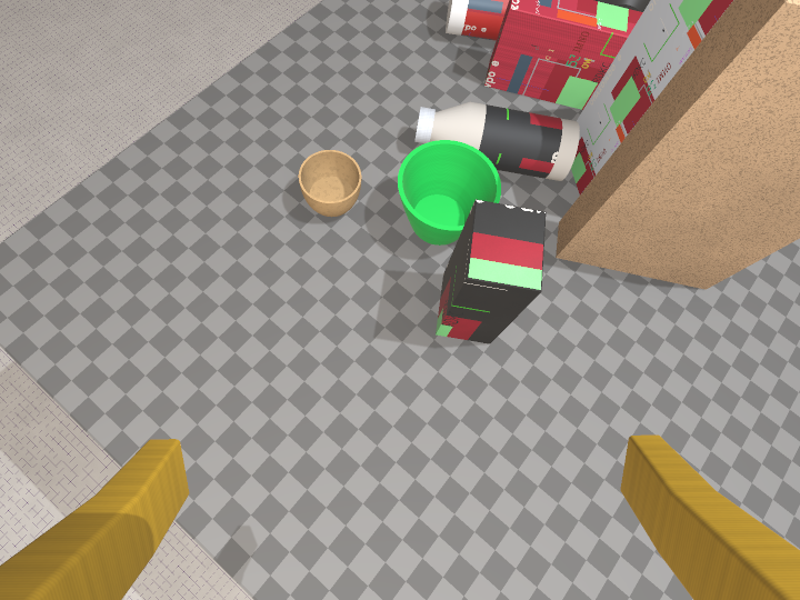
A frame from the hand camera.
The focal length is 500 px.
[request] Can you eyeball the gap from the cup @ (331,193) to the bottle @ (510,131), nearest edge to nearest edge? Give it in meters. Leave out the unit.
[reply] 0.06
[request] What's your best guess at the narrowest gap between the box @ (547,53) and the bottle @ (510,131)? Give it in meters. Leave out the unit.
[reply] 0.05
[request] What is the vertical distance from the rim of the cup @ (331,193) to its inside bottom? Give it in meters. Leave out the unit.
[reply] 0.03
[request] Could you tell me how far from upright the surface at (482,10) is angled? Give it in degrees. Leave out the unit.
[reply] 34
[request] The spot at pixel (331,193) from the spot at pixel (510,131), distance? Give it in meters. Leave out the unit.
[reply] 0.16
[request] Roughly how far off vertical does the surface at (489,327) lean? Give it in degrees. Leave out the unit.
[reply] 0
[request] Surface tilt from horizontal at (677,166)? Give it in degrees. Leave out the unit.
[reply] 90
